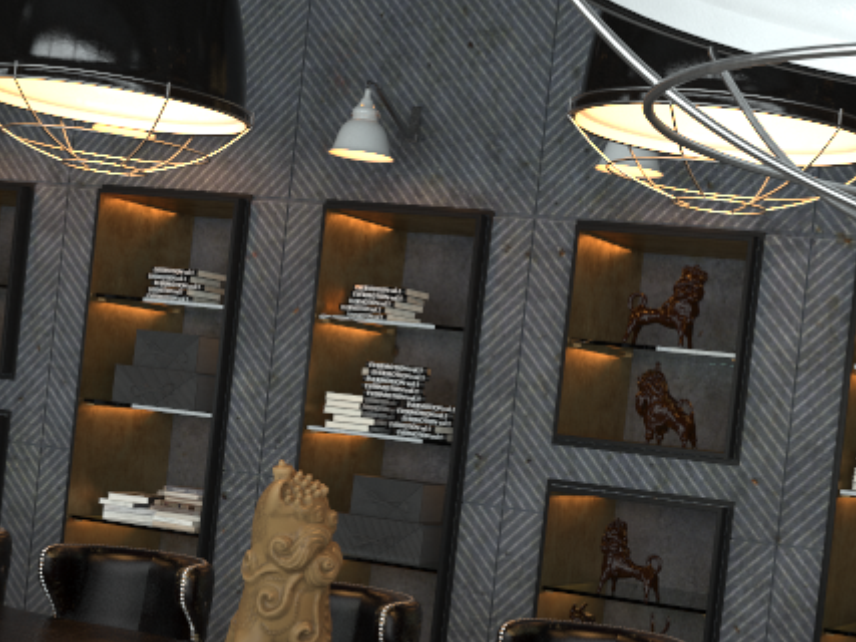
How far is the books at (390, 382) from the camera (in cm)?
715.4
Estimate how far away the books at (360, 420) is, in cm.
714.4
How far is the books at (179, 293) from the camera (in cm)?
751.5
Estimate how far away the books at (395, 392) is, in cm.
712.5
